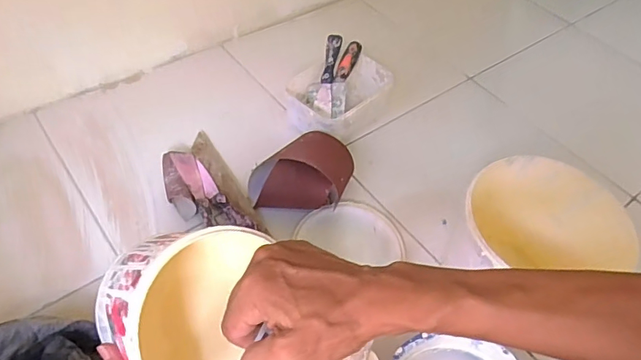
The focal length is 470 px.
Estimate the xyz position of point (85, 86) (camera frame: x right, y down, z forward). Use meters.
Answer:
(-0.463, -0.184, 0.934)

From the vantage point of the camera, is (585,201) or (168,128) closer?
(585,201)

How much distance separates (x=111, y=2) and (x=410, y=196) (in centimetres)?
67.0

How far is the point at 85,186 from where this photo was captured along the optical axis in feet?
2.63

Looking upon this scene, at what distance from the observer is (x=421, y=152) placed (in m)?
0.92

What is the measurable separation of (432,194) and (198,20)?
61.0 cm

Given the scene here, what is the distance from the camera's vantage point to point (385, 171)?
2.880ft

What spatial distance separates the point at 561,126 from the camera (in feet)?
3.13

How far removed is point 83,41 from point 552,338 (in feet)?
3.03

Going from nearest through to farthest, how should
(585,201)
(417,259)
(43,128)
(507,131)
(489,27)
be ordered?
(585,201) < (417,259) < (43,128) < (507,131) < (489,27)

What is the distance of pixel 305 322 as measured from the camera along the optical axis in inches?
11.52

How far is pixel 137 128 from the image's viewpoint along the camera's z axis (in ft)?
2.92

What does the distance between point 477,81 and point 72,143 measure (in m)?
0.82

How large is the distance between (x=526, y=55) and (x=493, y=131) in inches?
8.45

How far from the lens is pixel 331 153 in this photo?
2.611ft

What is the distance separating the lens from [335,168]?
780mm

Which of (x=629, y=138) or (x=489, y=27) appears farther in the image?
(x=489, y=27)

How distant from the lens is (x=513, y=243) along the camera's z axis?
765 mm

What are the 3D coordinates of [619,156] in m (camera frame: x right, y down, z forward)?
(0.573, -0.045, 0.908)

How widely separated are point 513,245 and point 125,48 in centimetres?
81.2

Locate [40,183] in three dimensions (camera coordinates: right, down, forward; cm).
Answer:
(-47.0, 0.6, 79.4)

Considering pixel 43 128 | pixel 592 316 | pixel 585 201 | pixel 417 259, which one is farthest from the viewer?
pixel 43 128
